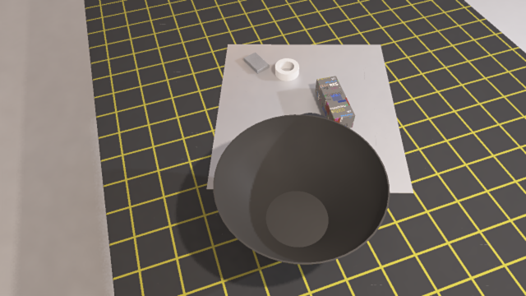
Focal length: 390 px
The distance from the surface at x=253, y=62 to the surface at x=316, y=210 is 15.4 inches.
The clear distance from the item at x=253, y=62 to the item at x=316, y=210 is 10.4 inches.
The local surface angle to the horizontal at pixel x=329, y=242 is 55°.
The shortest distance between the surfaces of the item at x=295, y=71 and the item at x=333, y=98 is 2.3 inches.
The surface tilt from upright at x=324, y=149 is 31°.
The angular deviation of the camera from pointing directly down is 37°.
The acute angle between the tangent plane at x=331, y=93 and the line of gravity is 90°.
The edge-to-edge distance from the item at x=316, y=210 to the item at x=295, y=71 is 9.1 inches.
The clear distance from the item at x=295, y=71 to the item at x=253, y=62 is 0.6 inches.
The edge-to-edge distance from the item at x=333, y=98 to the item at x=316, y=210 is 4.2 inches.
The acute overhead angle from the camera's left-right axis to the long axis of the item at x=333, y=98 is 78°.
